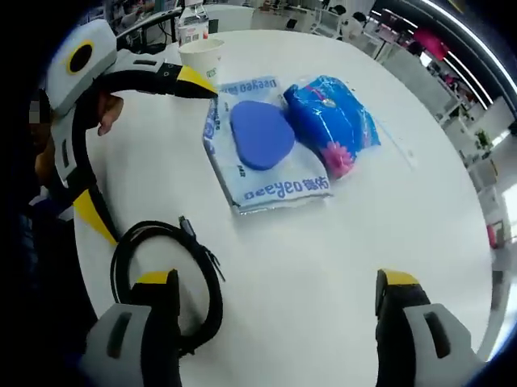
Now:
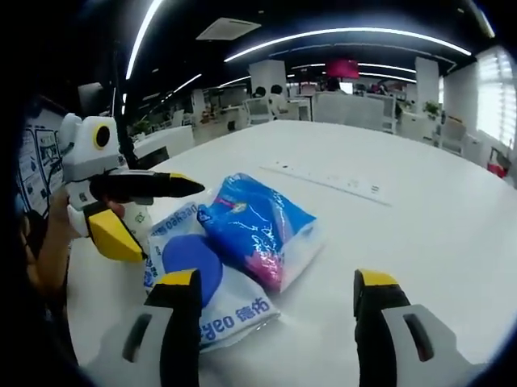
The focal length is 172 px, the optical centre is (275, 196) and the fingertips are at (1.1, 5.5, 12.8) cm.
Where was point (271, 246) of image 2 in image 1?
[349, 144]
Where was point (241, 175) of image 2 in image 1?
[337, 80]
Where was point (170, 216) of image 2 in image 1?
[246, 81]
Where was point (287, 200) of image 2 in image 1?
[371, 120]
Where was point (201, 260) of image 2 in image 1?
[276, 129]
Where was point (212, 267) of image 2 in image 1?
[285, 137]
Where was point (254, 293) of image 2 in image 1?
[319, 171]
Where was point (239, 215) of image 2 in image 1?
[327, 109]
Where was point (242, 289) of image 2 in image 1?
[310, 165]
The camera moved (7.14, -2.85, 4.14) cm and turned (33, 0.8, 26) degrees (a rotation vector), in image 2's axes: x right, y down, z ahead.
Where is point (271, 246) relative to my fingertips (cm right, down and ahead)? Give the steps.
Match in image 1: (349, 144)
Lens distortion: small
Without the rotation = (349, 144) rotated by (-33, -0.8, -26) degrees = (336, 217)
Parallax in x = 336 − 271 = 65 px
Pixels from centre = 336 − 275 = 61 px
Depth = (focal length × move right − pixels from centre × move ahead) / parallax = (172 × 7.14 − 61 × 4.14) / 65 = (1228.08 − 252.54) / 65 = 975.54 / 65 = 15.0 cm
Right of the camera = (x − centre x) × depth / focal length = (271 − 275) × 15.0 / 172 = -0.3 cm
Down from the camera = (y − centre y) × depth / focal length = (246 − 196) × 15.0 / 172 = 4.4 cm
Offset = (right, down, depth) − fingertips = (-0.3, 4.4, 15.0) − (1.1, 5.5, 12.8) = (-1.4, -1.1, 2.2) cm
If I closed now, would that point be between the fingertips? no
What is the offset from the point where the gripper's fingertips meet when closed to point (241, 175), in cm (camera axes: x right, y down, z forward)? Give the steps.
Match in image 1: (337, 80)
Lens distortion: large, but it mostly cancels out here
Without the rotation = (337, 80) rotated by (-33, -0.8, -26) degrees = (296, 179)
Parallax in x = 296 − 241 = 55 px
Pixels from centre = 296 − 275 = 21 px
Depth = (focal length × move right − pixels from centre × move ahead) / parallax = (172 × 7.14 − 21 × 4.14) / 55 = (1228.08 − 86.94) / 55 = 1141.14 / 55 = 20.7 cm
Right of the camera = (x − centre x) × depth / focal length = (241 − 275) × 20.7 / 172 = -4.1 cm
Down from the camera = (y − centre y) × depth / focal length = (175 − 196) × 20.7 / 172 = -2.5 cm
Offset = (right, down, depth) − fingertips = (-4.1, -2.5, 20.7) − (1.1, 5.5, 12.8) = (-5.2, -8.0, 7.9) cm
If I closed now, would that point be between the fingertips? no
